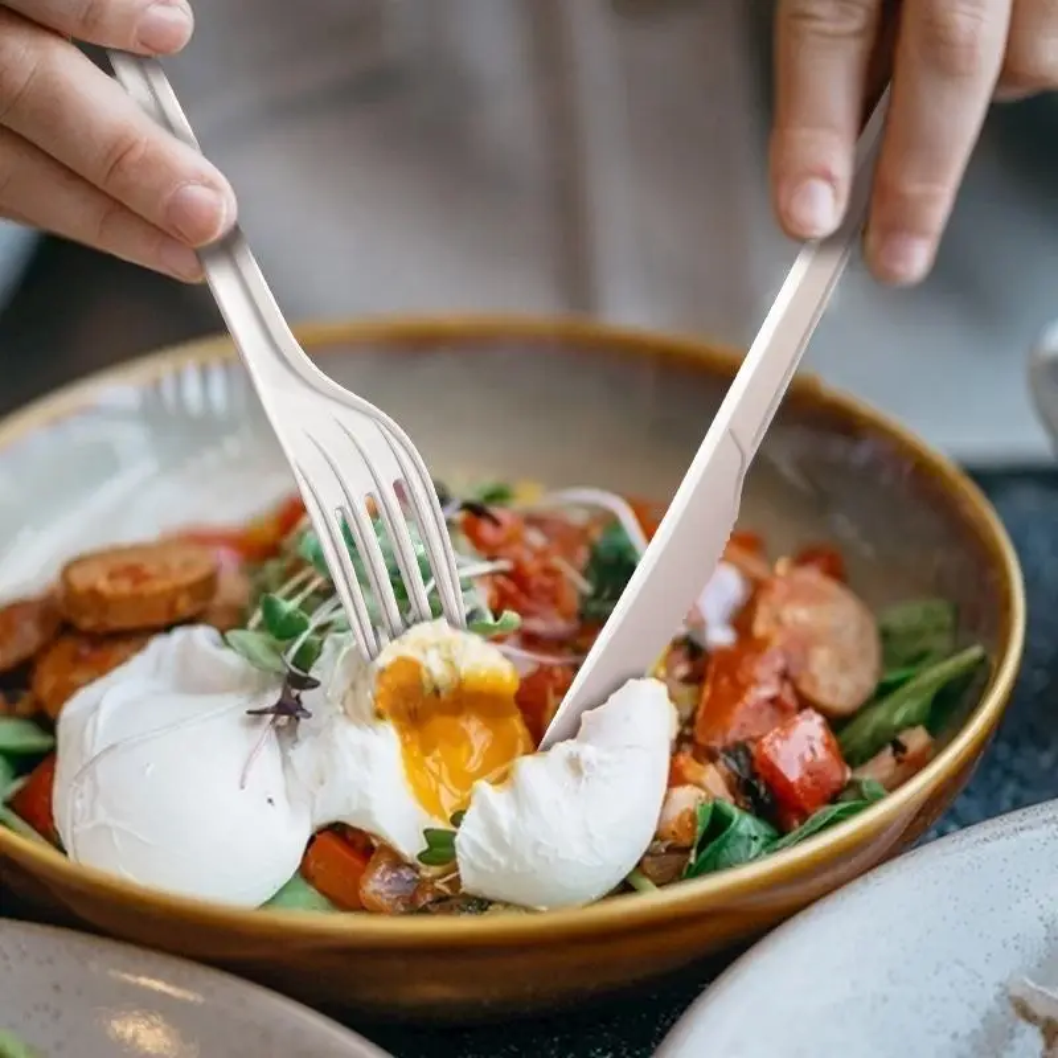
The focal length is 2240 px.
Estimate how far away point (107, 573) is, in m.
0.509
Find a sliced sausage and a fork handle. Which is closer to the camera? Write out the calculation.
Sliced sausage: at (139, 586), depth ≈ 50.3 cm
Fork handle: at (226, 254), depth ≈ 45.7 cm
Compare the depths: 45.7 < 50.3
Answer: fork handle
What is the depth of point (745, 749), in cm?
47.7
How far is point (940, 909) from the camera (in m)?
0.403
